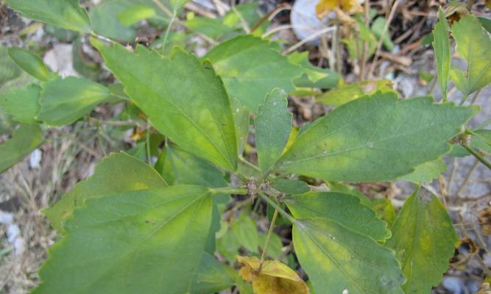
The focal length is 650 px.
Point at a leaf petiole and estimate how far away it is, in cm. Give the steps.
Position in the image: (269, 233)
Endpoints: (260, 268), (277, 201)
Size in the image = sqrt((277 - 260)^2 + (268 - 201)^2) = 69 px
Physical size: about 2.7 cm
Depth = focal length * physical size / size in the image = 650 * 2.7 / 69 = 25.4 cm
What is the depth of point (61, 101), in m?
0.30
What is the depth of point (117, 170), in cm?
26.2
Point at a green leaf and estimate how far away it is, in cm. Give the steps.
Position in the image: (375, 139)
Endpoints: (276, 164), (478, 109)
Size in the image = sqrt((478 - 276)^2 + (164 - 109)^2) = 209 px
Physical size: about 7.1 cm
Depth = focal length * physical size / size in the image = 650 * 7.1 / 209 = 22.1 cm
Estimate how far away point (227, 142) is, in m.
0.24
